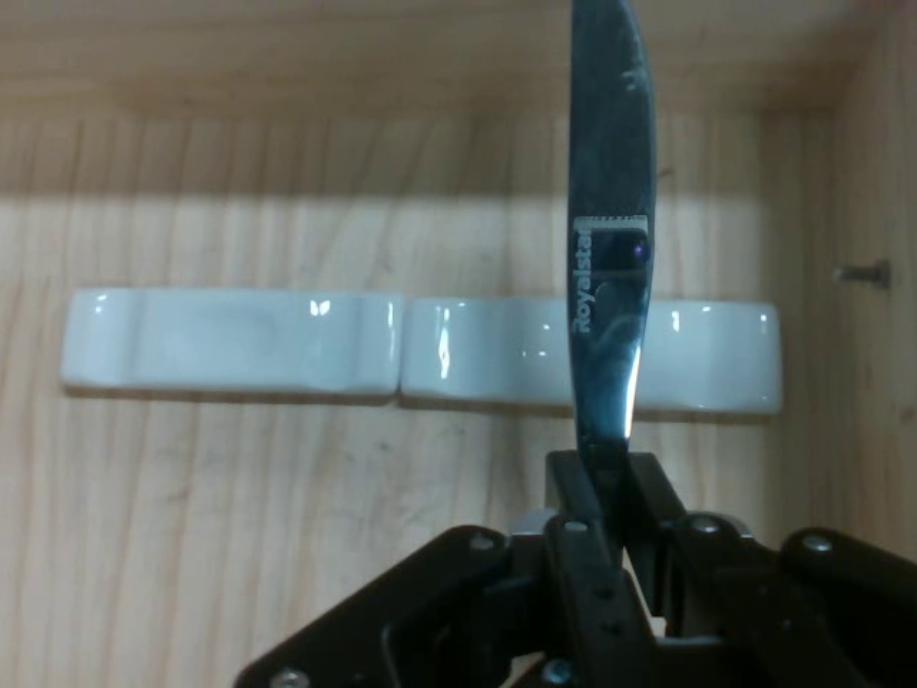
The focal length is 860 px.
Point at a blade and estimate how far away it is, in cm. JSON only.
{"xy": [612, 139], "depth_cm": 17.2}
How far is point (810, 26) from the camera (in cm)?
23.3
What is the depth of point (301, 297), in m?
0.278
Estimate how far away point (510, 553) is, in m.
0.134
